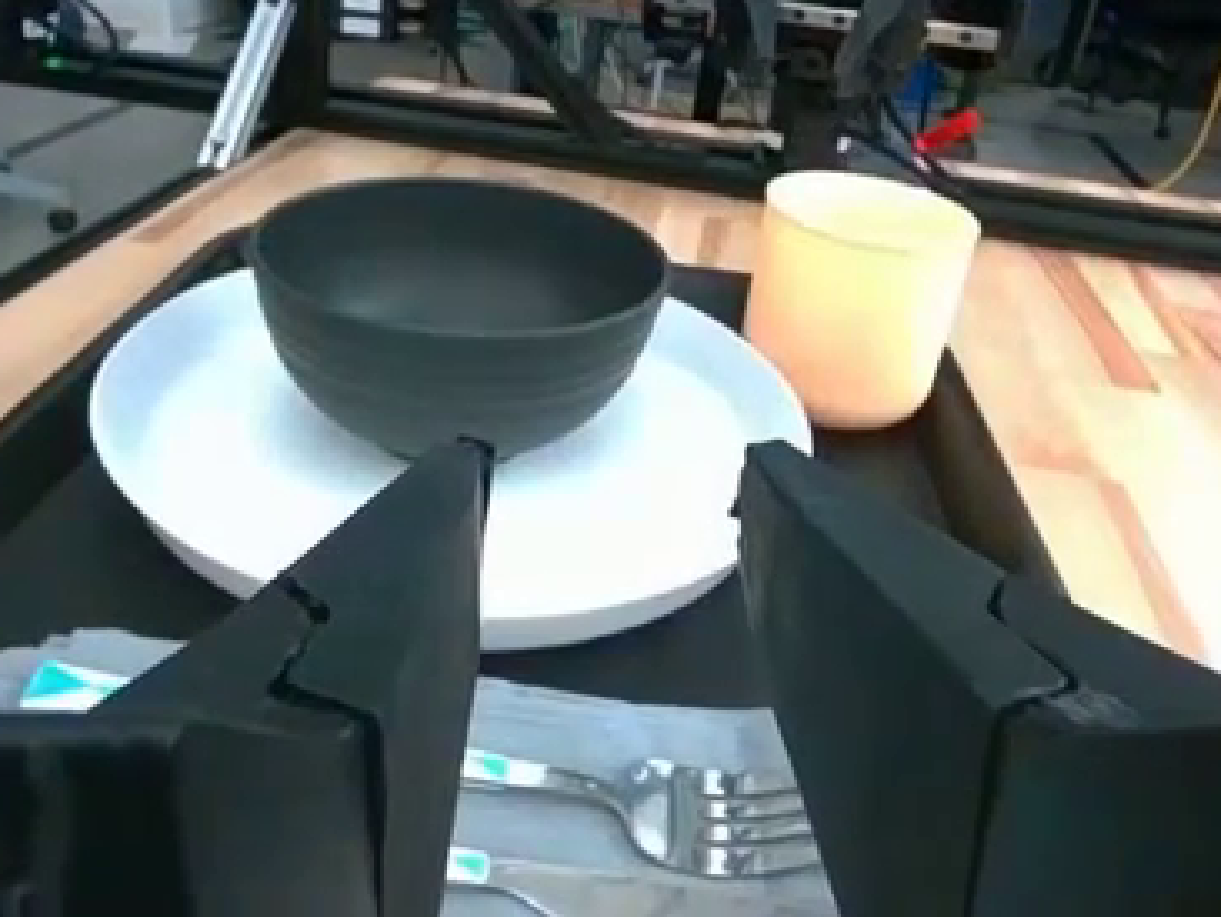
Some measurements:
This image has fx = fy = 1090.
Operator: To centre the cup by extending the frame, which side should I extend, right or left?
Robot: right
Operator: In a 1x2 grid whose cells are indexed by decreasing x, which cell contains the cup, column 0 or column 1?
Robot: column 0
